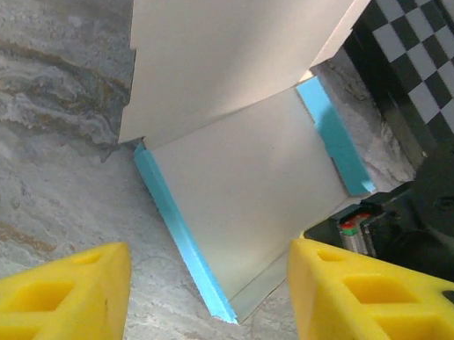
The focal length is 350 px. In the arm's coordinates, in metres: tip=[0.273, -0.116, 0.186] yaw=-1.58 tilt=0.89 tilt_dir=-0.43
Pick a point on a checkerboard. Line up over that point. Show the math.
Checkerboard: pixel (423, 76)
Where the gripper would land: (96, 254)
Offset right in the image ~ 0.348 m
Offset up in the image ~ 0.195 m
Image right, in the arm's axes = (cos(yaw), sin(yaw)) = (cos(-1.58), sin(-1.58)) = (-0.009, -1.000)
Image up, in the arm's axes = (-sin(yaw), cos(yaw)) = (1.000, -0.009)
Move = offset right * image right + offset up * image up = 0.348 * (-0.009, -1.000) + 0.195 * (1.000, -0.009) = (0.192, -0.350) m
Goal = tip + move = (0.273, -0.116) + (0.192, -0.350) = (0.465, -0.466) m
Length of the move = sqrt(0.192**2 + (-0.350)**2) = 0.399 m
Lined up before moving (within 0.02 m)? 0.399 >= 0.02, so no
